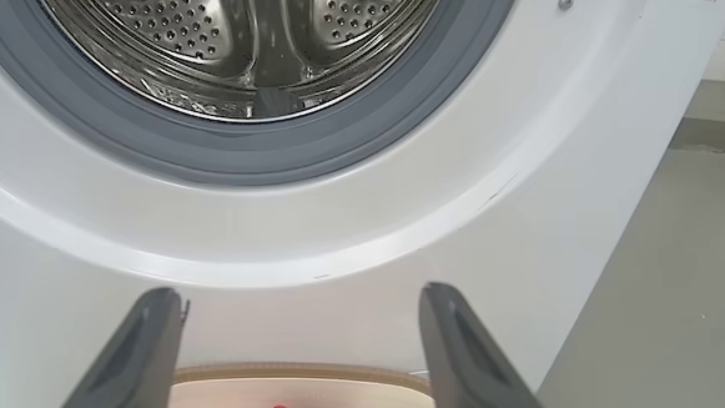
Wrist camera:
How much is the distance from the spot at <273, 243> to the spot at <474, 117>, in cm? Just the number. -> 17.2
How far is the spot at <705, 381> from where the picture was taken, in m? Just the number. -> 0.771
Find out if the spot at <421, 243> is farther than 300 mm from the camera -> yes
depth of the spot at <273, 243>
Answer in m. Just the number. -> 0.462
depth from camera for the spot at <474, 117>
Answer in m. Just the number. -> 0.421
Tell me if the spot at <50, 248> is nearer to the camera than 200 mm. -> no
